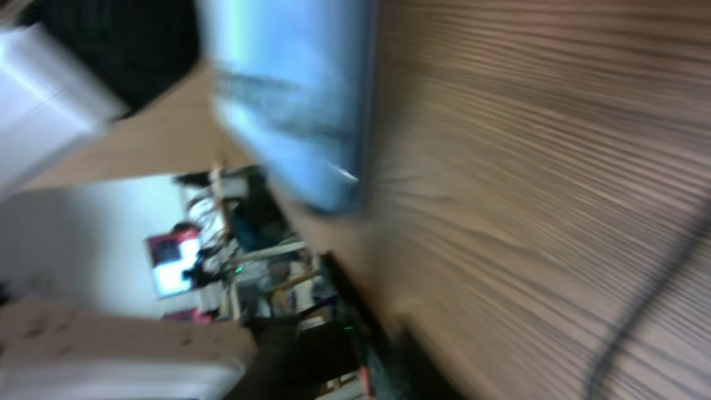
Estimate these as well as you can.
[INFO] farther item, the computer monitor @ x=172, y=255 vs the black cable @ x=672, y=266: The computer monitor.
